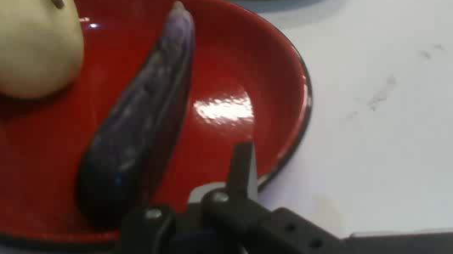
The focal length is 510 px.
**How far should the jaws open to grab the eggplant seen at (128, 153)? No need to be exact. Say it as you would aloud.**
Forty-three millimetres.

